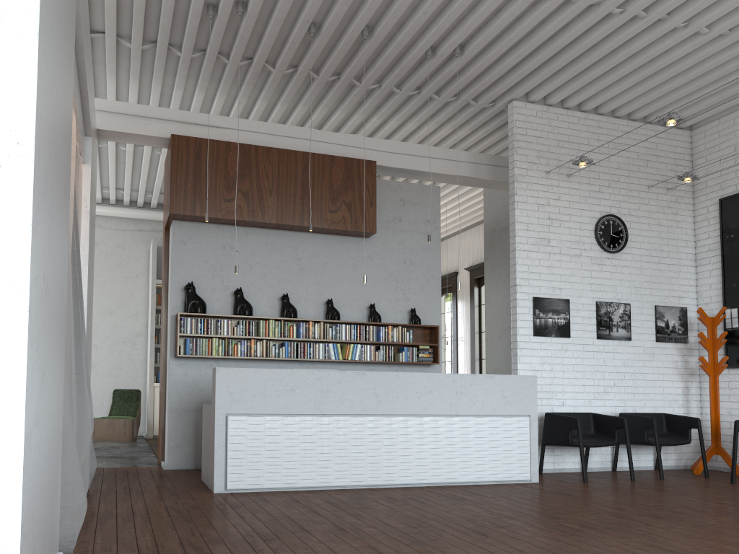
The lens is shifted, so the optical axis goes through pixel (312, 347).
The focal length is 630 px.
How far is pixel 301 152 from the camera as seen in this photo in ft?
25.4

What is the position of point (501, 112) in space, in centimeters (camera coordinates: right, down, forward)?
(254, -310, 837)

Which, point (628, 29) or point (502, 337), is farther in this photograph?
point (502, 337)

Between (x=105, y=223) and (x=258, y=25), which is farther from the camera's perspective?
(x=105, y=223)

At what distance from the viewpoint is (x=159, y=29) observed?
6478mm

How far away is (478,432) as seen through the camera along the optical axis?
654 centimetres

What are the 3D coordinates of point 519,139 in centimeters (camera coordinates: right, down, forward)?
(257, -254, 775)

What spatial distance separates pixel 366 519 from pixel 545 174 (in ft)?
17.4

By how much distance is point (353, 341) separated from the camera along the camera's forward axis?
7831 mm

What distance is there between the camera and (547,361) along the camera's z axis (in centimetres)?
767

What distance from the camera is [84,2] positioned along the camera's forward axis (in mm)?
4352

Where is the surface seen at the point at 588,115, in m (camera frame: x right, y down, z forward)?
(3.57, -2.96, 8.09)

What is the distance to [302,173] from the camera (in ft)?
25.3

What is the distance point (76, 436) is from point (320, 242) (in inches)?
171

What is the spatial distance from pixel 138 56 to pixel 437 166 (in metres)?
3.99

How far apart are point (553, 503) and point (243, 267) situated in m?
4.34

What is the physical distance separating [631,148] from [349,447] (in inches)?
223

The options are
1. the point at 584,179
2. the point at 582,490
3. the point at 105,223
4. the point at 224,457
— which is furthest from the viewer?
the point at 105,223

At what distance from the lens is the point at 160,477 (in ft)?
21.7

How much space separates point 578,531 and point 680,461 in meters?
4.82

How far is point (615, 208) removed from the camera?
812cm

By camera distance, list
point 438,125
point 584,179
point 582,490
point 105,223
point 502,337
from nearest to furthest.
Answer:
point 582,490, point 584,179, point 438,125, point 502,337, point 105,223
